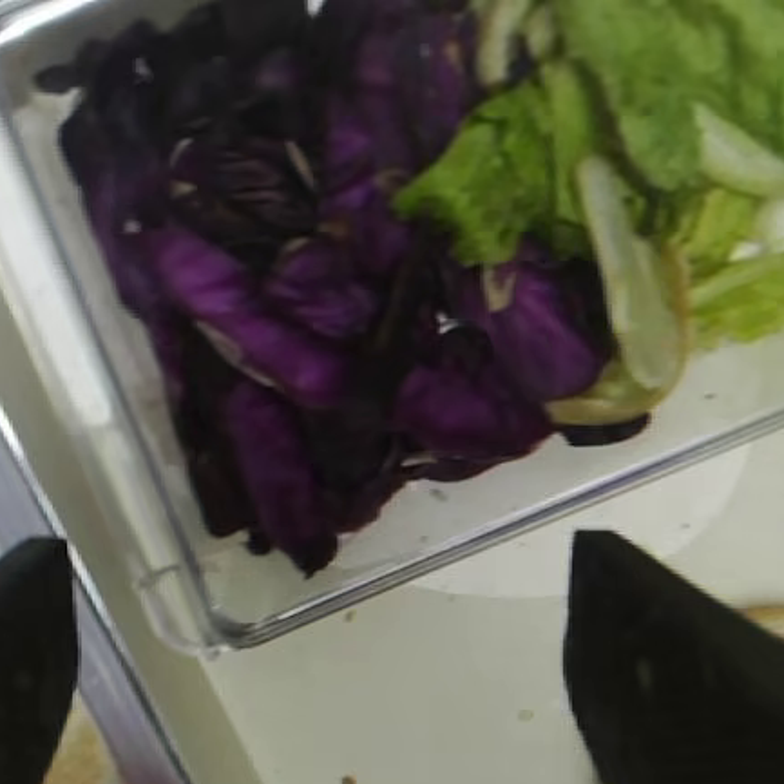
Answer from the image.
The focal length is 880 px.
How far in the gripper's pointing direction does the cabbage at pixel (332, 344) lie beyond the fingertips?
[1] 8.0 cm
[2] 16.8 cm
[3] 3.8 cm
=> [1] 8.0 cm
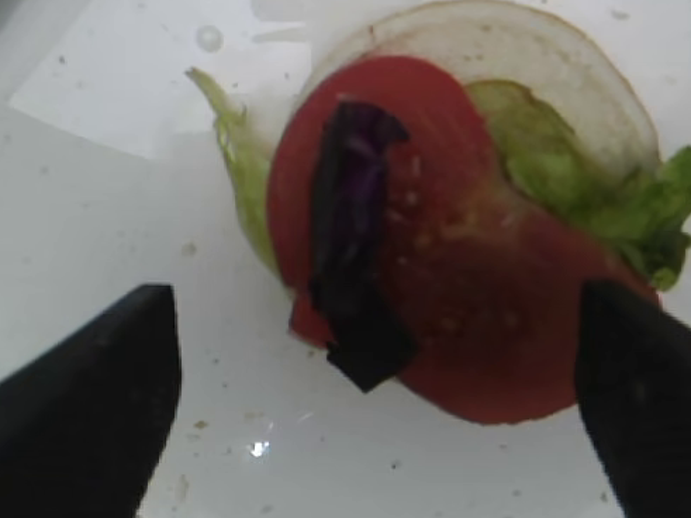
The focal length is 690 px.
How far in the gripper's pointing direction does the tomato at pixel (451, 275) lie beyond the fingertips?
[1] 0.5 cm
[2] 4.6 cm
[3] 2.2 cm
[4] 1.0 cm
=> [3] 2.2 cm
